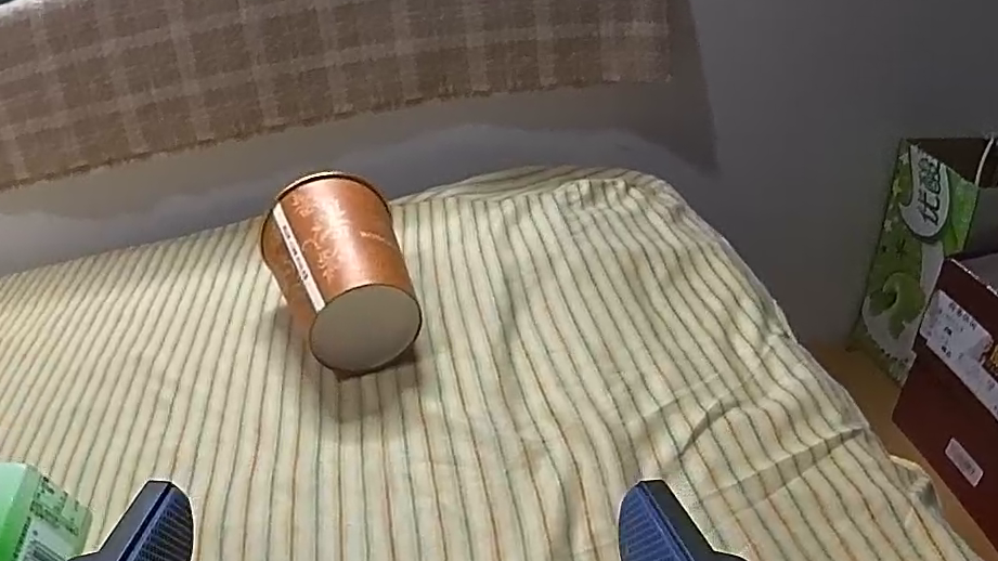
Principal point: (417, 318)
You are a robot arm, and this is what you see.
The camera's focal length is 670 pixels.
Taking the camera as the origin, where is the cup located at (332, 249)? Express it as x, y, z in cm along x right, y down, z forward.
(-3.3, -2.7, 29.0)
